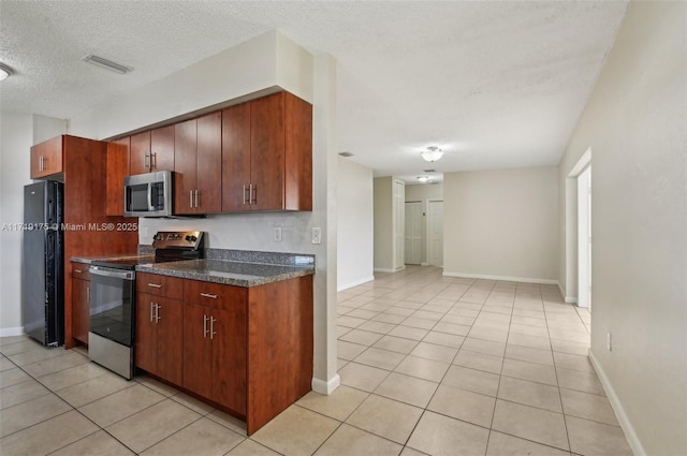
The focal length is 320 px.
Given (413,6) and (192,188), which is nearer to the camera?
(413,6)

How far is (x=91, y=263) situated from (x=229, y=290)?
6.01ft

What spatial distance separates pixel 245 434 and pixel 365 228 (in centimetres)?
537

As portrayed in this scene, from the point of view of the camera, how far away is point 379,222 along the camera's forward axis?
27.6 feet

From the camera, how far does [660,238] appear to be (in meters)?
1.50

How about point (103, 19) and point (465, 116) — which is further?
point (465, 116)

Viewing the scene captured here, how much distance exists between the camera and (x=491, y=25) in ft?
7.02

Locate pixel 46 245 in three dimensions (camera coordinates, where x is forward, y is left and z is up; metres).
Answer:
(3.29, 3.01, -0.17)

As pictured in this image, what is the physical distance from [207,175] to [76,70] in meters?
1.51

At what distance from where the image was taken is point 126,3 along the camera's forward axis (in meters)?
1.98

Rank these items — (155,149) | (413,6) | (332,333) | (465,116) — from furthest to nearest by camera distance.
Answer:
(465,116)
(155,149)
(332,333)
(413,6)

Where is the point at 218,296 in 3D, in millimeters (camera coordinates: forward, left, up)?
(2094, 806, -443)

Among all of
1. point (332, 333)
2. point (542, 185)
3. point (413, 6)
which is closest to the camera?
point (413, 6)

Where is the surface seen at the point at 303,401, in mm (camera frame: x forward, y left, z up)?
(2330, 289, -1248)

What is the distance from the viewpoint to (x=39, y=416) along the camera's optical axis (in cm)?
213

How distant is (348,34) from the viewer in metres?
2.24

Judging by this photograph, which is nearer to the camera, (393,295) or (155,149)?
(155,149)

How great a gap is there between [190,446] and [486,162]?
660 centimetres

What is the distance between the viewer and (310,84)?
251 centimetres

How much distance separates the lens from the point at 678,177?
1.33 m

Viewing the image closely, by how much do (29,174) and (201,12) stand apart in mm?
3428

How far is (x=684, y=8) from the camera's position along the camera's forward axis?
126 cm

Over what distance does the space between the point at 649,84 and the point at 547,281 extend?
621cm
